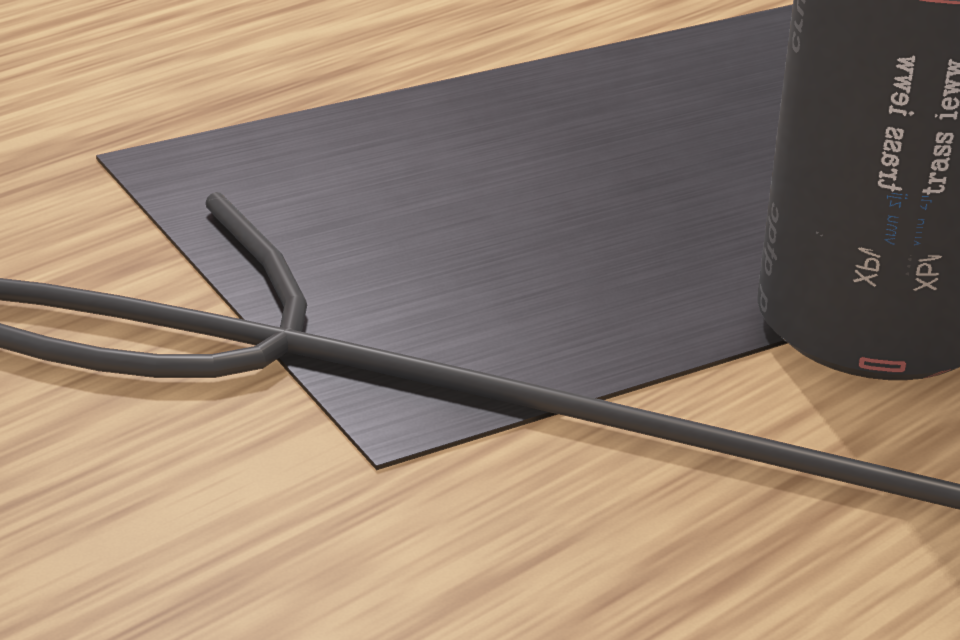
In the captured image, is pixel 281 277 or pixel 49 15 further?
pixel 49 15

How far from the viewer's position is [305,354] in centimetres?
60.1

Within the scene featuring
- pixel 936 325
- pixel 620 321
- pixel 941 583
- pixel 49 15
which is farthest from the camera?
pixel 49 15

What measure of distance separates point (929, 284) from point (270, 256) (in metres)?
0.200

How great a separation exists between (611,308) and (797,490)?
10.0cm

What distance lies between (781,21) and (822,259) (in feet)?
0.857

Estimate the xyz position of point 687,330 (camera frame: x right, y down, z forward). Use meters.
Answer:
(0.063, 0.003, 0.623)

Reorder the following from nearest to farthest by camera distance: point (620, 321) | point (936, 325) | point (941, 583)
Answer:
point (941, 583) < point (936, 325) < point (620, 321)

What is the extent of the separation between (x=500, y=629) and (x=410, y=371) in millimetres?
108

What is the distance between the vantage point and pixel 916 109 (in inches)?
21.72

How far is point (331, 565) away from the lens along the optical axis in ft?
1.720

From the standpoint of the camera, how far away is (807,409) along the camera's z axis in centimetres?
59.2

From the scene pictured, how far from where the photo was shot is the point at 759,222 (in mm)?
683

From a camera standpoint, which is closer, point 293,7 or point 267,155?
point 267,155

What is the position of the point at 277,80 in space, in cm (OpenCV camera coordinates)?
(-7.5, -8.9, 76.7)

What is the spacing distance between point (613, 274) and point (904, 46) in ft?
0.458

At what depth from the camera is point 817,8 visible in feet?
1.832

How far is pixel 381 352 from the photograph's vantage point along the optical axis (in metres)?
0.594

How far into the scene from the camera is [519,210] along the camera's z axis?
0.684 m

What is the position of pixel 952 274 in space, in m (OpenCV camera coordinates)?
(0.133, -0.013, 0.579)

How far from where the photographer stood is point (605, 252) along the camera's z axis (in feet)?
2.172

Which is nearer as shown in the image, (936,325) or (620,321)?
(936,325)

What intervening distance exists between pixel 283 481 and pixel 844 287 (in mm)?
168
